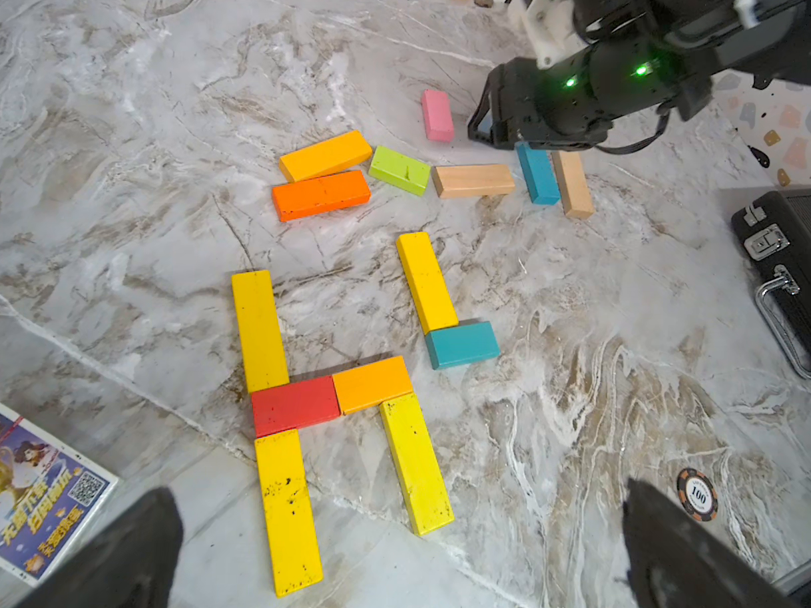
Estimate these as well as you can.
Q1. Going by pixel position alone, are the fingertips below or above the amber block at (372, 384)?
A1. In the shot, the fingertips are below the amber block at (372, 384).

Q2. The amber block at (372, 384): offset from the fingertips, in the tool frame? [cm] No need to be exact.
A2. In the gripper's frame, the offset from the fingertips to the amber block at (372, 384) is 2 centimetres to the left, 16 centimetres down and 21 centimetres forward.

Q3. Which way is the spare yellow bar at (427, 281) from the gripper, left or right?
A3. The answer is right.

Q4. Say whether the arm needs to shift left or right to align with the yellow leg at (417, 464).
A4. Hmm, right.

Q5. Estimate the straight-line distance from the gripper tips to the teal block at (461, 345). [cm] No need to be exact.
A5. Close to 30 centimetres.

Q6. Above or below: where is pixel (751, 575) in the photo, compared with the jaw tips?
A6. In the photo, pixel (751, 575) is below the jaw tips.

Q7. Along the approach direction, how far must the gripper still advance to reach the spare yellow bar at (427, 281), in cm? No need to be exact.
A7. About 29 centimetres along the axis.

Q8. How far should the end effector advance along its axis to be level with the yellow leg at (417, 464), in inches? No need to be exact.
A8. Something like 7 inches.

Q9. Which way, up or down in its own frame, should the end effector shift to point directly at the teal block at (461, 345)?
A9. For pointing at the teal block at (461, 345), the required vertical shift in the gripper's own frame is down.

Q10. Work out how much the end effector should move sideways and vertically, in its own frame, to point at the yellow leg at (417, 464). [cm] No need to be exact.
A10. In the gripper frame, pointing the fingers straight at the yellow leg at (417, 464) calls for a shift of 1 centimetre to the right and 19 centimetres down.

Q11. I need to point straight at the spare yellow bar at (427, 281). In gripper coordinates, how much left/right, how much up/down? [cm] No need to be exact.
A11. Go 3 centimetres to the right and 12 centimetres down.

